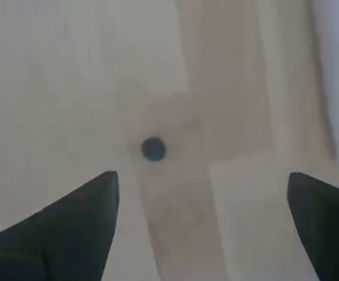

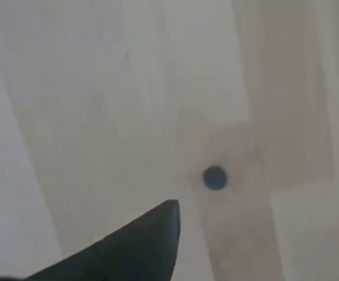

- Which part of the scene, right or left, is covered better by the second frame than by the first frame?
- left
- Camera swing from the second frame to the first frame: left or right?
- right
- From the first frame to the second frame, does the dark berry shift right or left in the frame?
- right
